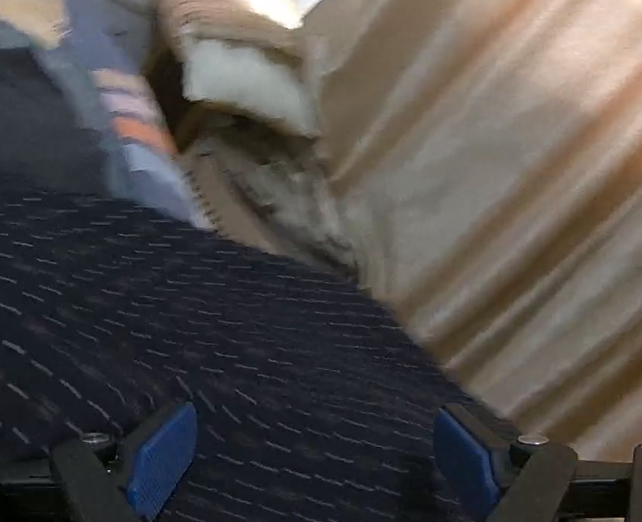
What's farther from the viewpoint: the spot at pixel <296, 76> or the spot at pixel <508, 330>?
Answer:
I'd go with the spot at pixel <296, 76>.
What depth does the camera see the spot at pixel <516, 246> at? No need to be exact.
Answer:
I'd estimate 105 centimeters.
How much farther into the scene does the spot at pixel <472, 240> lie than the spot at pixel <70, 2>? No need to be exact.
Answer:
I'd say 36 centimeters.
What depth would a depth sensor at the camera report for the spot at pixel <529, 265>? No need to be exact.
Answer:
The spot at pixel <529, 265> sits about 104 centimeters away.
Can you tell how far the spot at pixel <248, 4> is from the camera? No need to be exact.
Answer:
It's 122 centimeters away.
